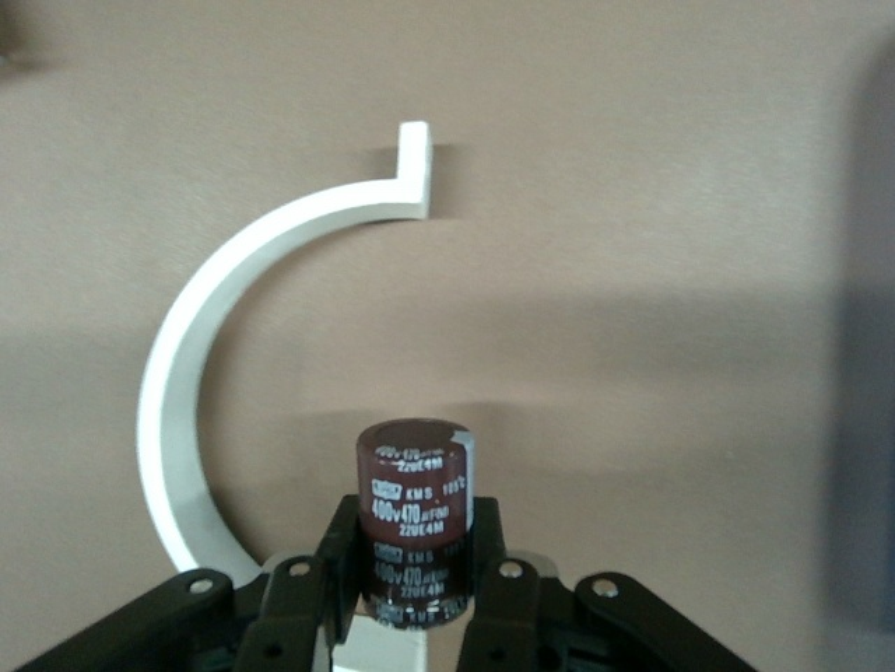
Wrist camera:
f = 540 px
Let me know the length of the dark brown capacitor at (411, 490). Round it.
5cm

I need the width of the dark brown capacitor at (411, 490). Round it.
3cm

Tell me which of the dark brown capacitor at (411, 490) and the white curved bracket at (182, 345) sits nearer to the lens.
The dark brown capacitor

